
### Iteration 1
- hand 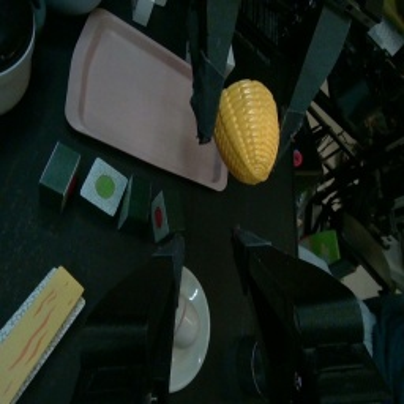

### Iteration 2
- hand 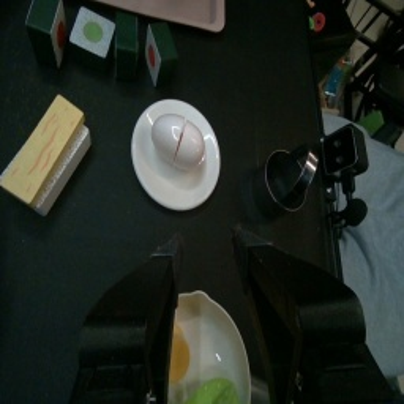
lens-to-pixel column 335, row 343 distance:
7 cm
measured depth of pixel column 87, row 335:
7 cm
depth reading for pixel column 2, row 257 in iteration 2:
21 cm
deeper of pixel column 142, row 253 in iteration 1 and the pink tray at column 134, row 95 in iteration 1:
the pink tray at column 134, row 95 in iteration 1
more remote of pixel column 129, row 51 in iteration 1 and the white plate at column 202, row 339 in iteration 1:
pixel column 129, row 51 in iteration 1
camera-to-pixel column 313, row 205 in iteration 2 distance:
34 cm
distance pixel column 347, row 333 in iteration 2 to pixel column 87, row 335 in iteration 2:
7 cm
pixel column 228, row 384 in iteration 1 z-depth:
30 cm
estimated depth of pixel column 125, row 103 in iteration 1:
33 cm
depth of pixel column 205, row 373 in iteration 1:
29 cm
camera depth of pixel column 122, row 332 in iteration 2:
7 cm
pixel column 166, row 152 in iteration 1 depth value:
34 cm
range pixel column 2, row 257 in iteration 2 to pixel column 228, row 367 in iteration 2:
21 cm
